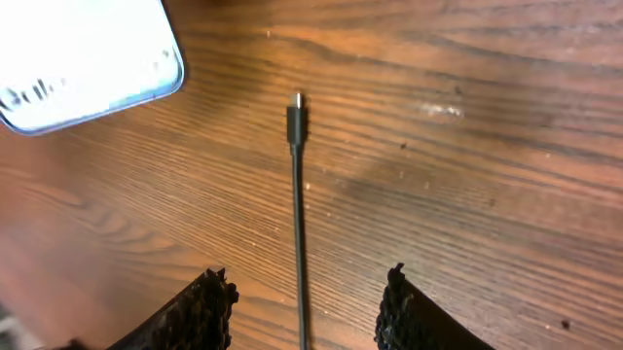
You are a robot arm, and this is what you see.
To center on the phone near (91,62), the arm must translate left.
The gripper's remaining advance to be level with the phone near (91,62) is 5 cm.
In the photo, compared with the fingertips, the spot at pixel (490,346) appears lower.
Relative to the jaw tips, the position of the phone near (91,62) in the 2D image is higher.
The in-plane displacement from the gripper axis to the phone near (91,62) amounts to 8 cm to the left and 6 cm up.
